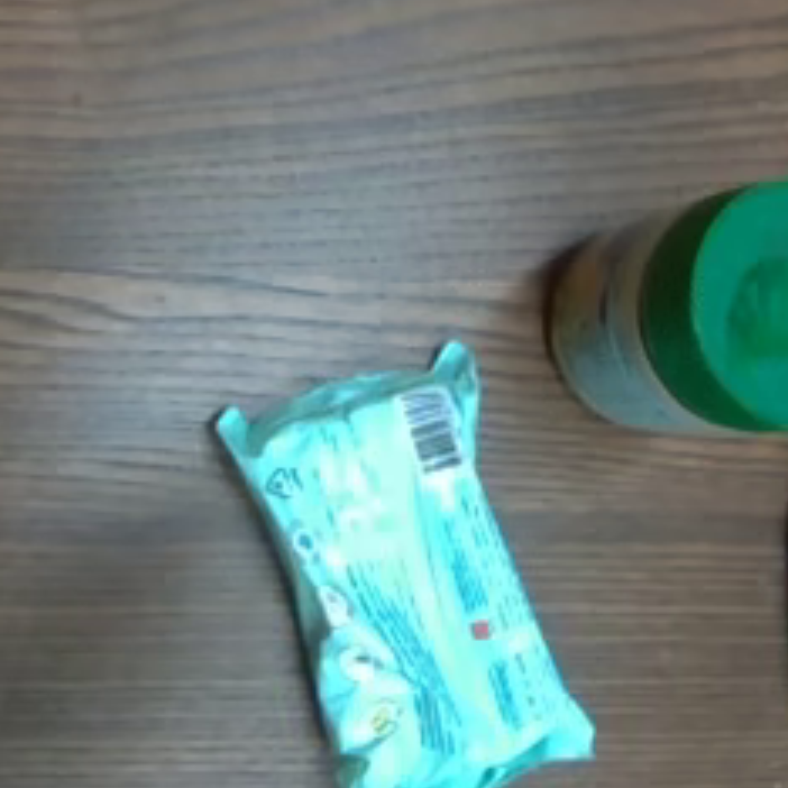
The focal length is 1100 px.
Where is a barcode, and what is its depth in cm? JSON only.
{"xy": [425, 402], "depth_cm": 32.2}
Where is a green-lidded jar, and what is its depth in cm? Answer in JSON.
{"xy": [732, 311], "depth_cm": 27.5}
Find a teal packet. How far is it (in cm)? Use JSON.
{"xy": [449, 712], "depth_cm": 31.0}
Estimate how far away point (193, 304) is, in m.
0.333
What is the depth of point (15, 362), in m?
0.322
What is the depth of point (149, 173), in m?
0.333
